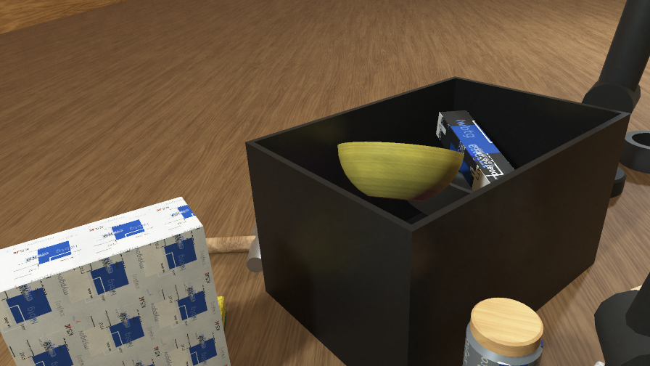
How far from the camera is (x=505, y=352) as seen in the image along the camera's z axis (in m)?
0.373

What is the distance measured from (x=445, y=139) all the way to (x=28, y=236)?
0.707 m

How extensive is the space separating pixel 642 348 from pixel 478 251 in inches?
6.15

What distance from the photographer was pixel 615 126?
56.0 cm

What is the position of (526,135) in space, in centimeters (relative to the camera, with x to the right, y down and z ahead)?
(28.7, -6.8, 68.8)

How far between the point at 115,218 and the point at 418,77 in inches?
51.80

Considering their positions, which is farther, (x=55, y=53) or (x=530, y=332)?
(x=55, y=53)

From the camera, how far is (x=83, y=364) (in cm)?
39.2

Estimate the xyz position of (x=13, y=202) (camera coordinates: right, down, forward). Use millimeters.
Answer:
(-606, 37, 938)

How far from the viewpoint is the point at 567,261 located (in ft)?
1.998

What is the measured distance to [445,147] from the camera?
692 millimetres

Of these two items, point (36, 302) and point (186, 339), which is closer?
point (36, 302)

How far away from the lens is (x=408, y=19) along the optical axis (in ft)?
8.587

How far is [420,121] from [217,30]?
7.100 ft

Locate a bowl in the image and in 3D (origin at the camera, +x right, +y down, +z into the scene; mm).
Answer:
(399,168), at (77, -15, 500)

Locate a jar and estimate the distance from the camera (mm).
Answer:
[503, 335], 376 mm

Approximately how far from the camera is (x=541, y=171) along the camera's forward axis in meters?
0.479

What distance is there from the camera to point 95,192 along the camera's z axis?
0.959 m

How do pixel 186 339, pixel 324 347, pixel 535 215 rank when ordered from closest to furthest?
pixel 186 339 → pixel 535 215 → pixel 324 347
